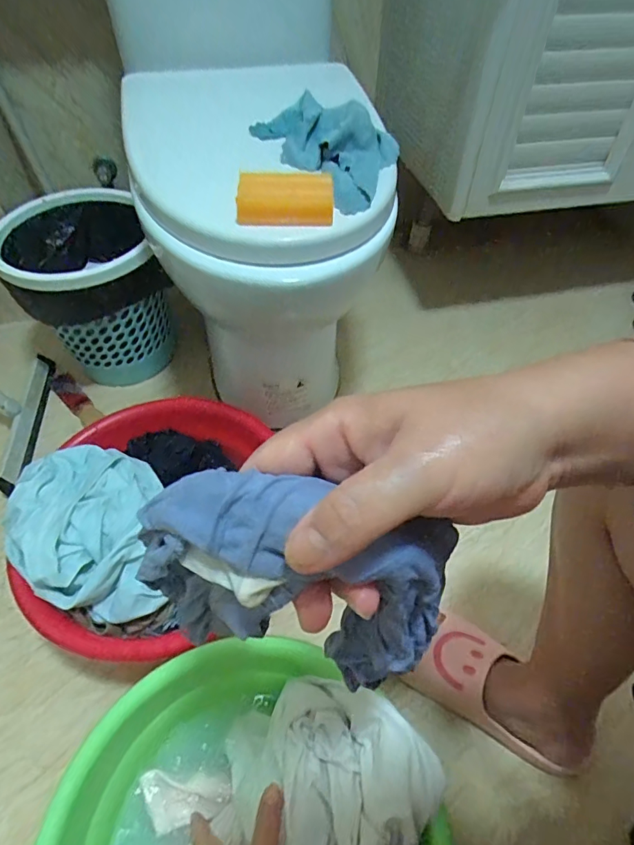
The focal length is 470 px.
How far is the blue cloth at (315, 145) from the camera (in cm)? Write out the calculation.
Edges: (255, 122), (362, 212)
Physical span ≈ 17.6 cm
Span in the image = √((362 - 255)² + (212 - 122)²) = 140 px
Distance = focal length · physical span / span in the image = 470 · 17.6 / 140 = 59.1 cm
